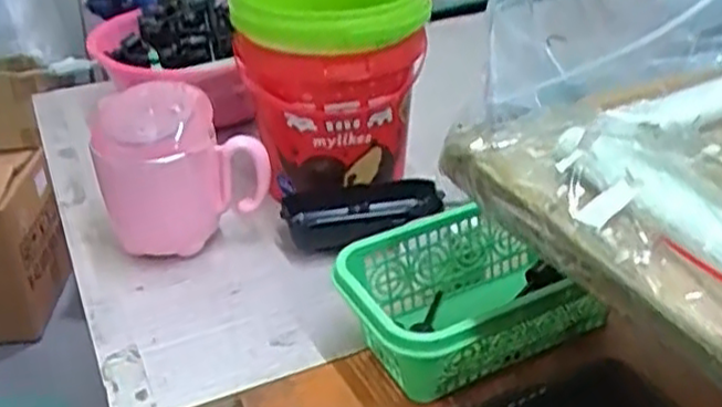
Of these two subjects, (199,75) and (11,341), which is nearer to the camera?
(199,75)

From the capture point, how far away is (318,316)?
18.28 inches

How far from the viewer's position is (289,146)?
20.97 inches

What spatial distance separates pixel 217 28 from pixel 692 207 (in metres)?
0.47

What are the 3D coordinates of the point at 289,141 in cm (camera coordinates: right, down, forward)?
(-5.0, -4.3, 53.1)

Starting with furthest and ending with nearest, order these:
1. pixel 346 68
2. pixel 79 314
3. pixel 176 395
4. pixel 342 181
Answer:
pixel 79 314 → pixel 342 181 → pixel 346 68 → pixel 176 395

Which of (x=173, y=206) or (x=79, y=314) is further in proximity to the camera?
(x=79, y=314)

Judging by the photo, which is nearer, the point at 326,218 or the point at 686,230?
the point at 686,230

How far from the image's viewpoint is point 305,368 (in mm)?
428

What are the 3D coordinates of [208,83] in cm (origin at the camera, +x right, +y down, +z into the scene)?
(-12.4, -9.7, 62.6)

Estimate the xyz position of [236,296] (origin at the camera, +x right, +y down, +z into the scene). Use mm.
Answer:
(-79, 59, 488)

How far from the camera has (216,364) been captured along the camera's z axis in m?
0.43

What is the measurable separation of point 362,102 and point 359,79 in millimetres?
23

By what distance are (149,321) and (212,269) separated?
0.204 feet

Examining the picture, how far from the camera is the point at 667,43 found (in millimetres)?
452

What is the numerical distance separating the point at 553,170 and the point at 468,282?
161 millimetres

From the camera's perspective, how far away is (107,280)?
499 mm

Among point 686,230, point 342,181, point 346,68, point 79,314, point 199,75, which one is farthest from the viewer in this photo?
point 79,314

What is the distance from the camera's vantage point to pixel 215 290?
0.49 metres

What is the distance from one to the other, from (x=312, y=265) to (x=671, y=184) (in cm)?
27.5

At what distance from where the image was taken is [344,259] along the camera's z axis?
0.42m

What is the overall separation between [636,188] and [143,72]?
0.42 meters

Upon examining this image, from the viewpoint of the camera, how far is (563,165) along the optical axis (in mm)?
324
